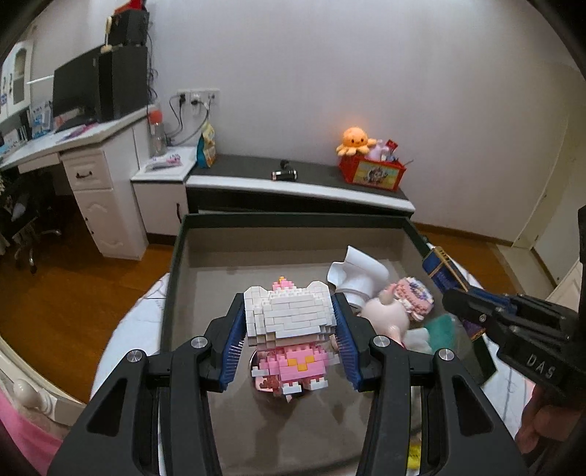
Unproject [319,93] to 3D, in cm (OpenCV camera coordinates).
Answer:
(17.0, -77.5, 99.6)

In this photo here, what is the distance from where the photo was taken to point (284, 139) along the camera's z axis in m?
1.170

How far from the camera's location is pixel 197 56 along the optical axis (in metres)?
0.804

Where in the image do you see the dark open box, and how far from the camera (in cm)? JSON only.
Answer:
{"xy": [293, 220], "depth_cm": 24.3}

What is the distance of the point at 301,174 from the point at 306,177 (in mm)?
40

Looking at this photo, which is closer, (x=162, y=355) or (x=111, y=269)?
(x=162, y=355)

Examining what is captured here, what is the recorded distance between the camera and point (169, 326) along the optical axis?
0.140 metres

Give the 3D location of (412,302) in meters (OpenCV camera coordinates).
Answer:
(0.131, 0.065, 0.205)

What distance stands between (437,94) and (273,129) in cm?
105.0

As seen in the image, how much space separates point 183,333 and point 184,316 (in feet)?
0.054

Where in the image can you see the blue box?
(441, 267)

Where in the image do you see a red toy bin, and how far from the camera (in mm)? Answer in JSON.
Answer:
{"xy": [371, 172], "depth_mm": 1090}

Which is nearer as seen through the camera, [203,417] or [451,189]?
[203,417]

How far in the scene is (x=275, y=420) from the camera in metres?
0.134

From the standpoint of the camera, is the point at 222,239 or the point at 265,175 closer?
the point at 222,239

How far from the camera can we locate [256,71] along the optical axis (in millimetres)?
900

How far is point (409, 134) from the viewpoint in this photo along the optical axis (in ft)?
3.724

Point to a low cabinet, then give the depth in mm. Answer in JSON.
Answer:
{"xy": [300, 183], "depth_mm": 1043}

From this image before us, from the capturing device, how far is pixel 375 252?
0.945 feet

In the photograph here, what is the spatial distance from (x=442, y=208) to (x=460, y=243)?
480 mm

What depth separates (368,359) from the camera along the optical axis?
0.069 meters

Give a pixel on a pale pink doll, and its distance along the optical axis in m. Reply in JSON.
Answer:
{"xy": [388, 315], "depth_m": 0.135}
